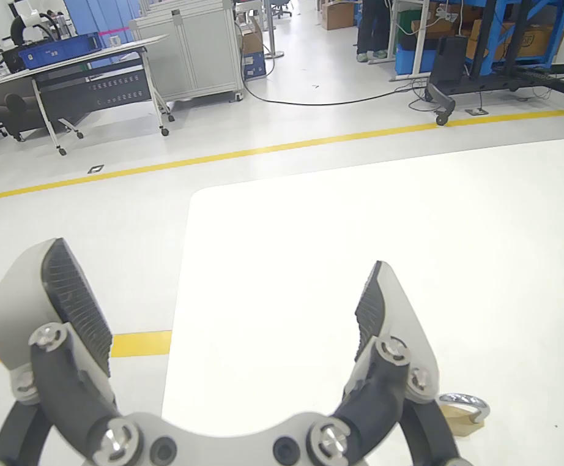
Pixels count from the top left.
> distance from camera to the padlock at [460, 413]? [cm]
22.0cm
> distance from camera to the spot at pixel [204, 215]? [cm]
45.5cm
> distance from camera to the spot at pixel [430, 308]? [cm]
32.4cm
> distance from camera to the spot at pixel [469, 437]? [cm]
23.7cm
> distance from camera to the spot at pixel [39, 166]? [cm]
241.2cm
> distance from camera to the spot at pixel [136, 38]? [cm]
259.8cm
